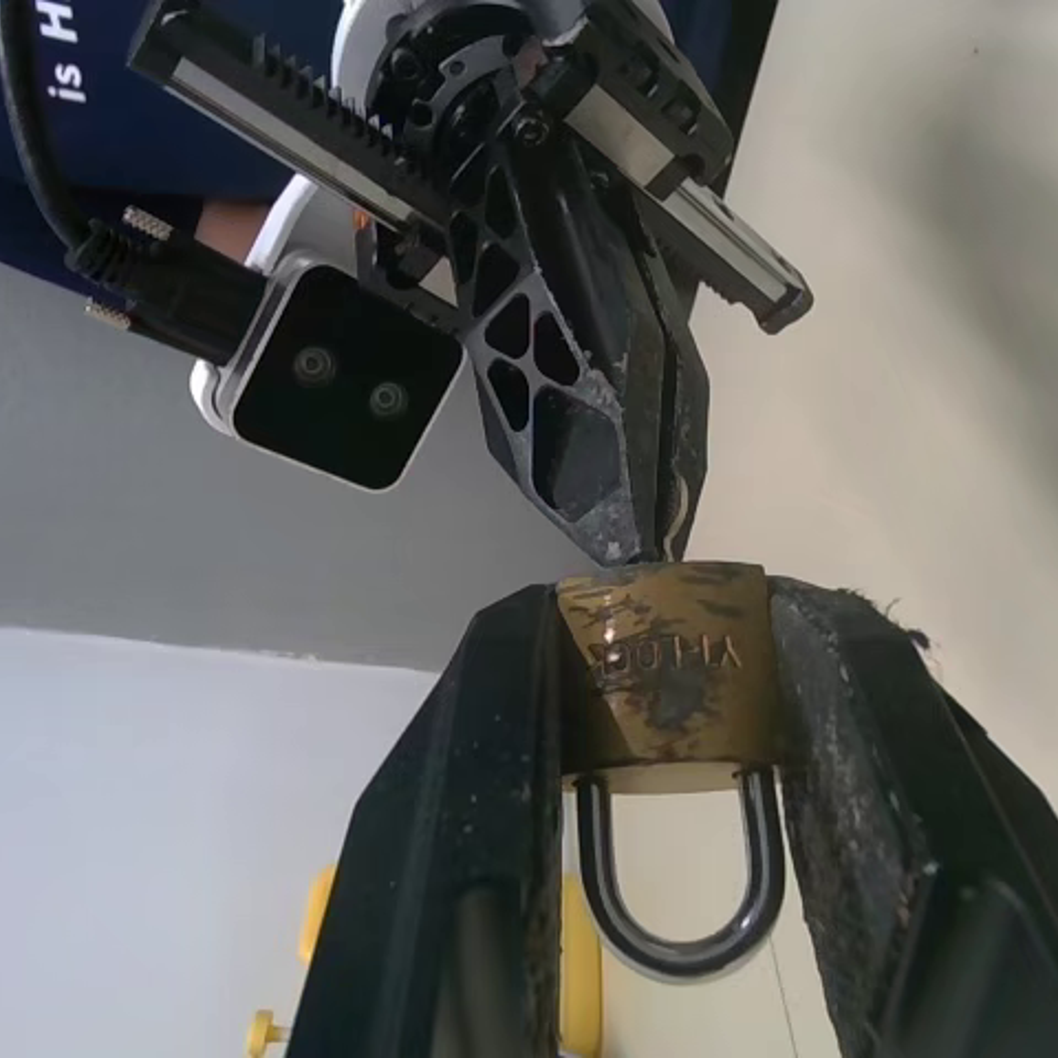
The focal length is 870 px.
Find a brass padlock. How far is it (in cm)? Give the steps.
Pixel: (671, 704)
Edge pixels: (667, 566), (678, 980)
Span in the image = √((678 − 667)² + (980 − 566)²) = 414 px
Physical span ≈ 4.1 cm
Depth = focal length × physical span / span in the image = 870 × 4.1 / 414 = 8.6 cm
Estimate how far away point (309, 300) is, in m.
0.164
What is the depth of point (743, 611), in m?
0.092
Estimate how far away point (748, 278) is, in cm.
15.5
